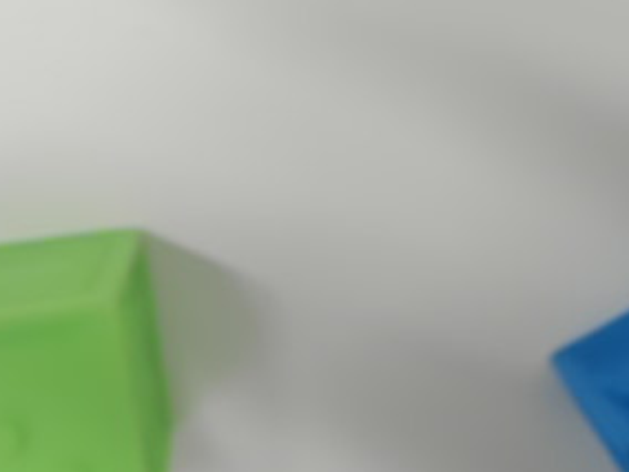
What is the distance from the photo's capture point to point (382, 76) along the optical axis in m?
0.251

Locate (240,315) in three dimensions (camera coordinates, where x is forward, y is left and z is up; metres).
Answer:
(0.262, 0.017, -0.019)

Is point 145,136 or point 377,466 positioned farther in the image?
point 377,466

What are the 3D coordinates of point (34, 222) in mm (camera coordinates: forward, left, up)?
(253, 64, 3)

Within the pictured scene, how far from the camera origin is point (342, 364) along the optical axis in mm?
266

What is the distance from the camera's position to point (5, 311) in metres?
0.204

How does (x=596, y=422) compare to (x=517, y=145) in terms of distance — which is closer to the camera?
(x=596, y=422)

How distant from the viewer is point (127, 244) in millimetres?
244

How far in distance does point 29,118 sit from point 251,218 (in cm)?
5.4

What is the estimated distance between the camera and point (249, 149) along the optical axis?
25.3cm

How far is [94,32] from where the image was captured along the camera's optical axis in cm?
24.4

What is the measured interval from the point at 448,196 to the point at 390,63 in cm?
3.3

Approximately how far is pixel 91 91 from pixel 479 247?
0.311ft

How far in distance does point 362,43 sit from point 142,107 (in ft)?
0.165

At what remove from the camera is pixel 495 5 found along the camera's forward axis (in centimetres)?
24.9

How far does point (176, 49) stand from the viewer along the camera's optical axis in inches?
9.69

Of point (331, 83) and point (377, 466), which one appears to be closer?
point (331, 83)

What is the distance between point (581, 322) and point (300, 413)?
0.070 m

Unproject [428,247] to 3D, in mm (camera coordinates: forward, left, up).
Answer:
(261, -26, -3)

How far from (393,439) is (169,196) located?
80mm

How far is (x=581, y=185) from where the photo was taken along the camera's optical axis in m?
0.260
